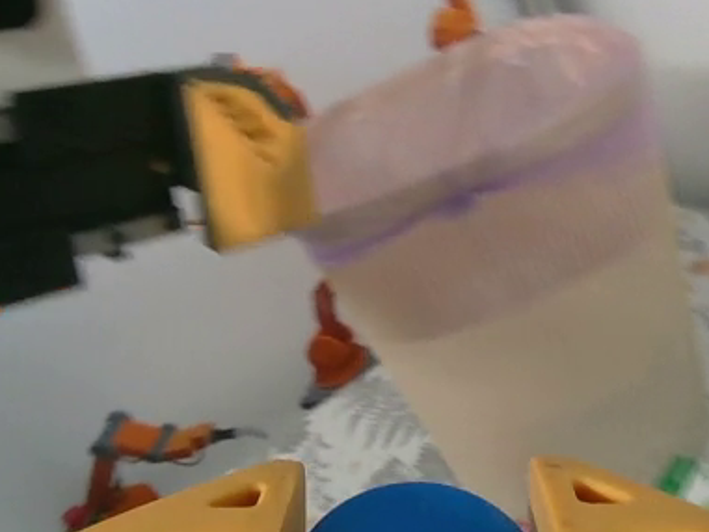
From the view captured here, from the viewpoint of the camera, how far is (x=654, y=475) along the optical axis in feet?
1.627

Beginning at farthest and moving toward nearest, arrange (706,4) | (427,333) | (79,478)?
(79,478) → (706,4) → (427,333)

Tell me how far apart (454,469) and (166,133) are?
36.6 cm

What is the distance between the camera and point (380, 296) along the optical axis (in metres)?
0.440

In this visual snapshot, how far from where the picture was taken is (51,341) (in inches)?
29.48

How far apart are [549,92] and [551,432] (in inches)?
10.62

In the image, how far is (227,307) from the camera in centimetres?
81.0

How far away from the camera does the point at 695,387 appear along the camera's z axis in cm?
50.3

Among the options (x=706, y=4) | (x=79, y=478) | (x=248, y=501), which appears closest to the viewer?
(x=248, y=501)

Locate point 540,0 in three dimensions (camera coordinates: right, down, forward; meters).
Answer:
(0.218, -0.310, 0.829)

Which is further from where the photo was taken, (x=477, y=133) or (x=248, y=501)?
(x=477, y=133)

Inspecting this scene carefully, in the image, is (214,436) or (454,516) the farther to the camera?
(214,436)

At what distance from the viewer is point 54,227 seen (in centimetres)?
25.4

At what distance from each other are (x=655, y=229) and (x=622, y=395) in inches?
4.37

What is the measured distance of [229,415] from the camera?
84.6 centimetres

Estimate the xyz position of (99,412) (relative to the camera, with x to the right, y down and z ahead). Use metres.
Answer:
(-0.262, 0.150, 0.788)

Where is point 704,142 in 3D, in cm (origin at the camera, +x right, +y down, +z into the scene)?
(39.5, -13.9, 79.2)

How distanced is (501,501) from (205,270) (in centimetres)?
40.6

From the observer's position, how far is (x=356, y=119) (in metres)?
0.593

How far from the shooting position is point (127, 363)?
784 mm

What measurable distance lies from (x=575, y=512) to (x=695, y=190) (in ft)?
2.867

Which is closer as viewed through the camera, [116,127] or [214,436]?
[116,127]

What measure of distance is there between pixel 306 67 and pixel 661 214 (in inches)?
17.63
